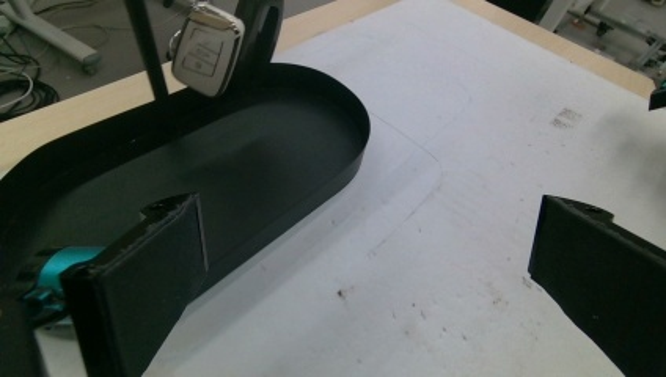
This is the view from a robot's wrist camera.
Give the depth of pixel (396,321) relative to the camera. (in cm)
around 23.0 centimetres
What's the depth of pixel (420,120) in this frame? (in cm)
around 36.1 centimetres
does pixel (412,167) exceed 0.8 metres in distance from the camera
nope
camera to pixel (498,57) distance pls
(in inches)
around 18.3 inches
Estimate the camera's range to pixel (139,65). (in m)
around 1.335 metres
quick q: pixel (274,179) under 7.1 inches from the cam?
nope
